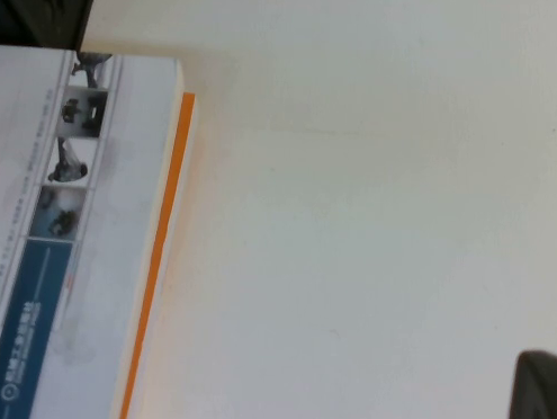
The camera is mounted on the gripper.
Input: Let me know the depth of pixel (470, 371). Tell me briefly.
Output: The camera is 32.4 cm from pixel (470, 371).
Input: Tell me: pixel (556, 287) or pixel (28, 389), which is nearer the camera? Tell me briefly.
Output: Pretty sure it's pixel (28, 389).
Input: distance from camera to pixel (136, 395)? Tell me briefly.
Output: 31.3 cm, roughly.
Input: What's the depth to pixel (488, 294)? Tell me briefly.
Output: I'd say 33.7 cm.
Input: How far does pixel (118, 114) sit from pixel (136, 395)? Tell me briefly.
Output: 13.1 cm
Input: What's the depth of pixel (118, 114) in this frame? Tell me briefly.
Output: 32.6 cm, roughly.
